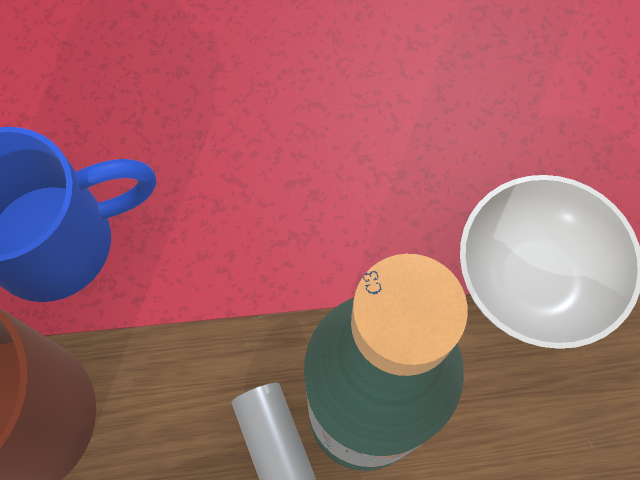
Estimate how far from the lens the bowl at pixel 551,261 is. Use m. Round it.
~0.45 m

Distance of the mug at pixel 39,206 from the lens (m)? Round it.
~0.46 m

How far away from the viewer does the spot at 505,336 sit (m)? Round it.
~0.44 m

